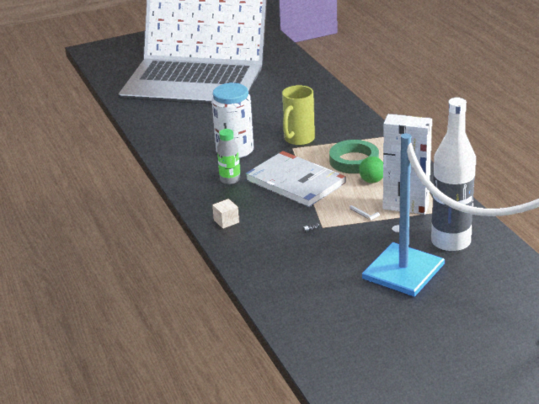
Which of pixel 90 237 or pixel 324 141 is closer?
pixel 324 141

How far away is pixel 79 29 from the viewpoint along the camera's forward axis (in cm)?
515.5

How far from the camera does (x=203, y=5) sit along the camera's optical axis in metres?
2.85

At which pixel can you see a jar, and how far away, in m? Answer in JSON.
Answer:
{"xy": [233, 115], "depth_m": 2.376}

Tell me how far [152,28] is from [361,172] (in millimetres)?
862

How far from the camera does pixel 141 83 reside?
9.054 ft

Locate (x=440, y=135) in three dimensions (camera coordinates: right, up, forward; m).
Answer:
(0.645, 0.249, 4.116)

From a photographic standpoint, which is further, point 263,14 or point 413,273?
point 263,14

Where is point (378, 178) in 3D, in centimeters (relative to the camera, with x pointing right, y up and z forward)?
(22.9, 5.0, 229.5)

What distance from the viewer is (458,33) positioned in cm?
490.3

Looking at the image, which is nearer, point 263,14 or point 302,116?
point 302,116

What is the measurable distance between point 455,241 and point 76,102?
8.929 ft

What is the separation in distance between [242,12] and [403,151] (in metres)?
1.05

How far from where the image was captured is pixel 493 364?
1.82m

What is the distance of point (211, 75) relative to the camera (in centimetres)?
277.9

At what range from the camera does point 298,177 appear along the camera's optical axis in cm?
232.5

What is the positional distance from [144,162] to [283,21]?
250.4 cm

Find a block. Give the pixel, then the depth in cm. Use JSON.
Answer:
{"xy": [226, 213], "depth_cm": 218.9}

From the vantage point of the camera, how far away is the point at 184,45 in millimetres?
2862
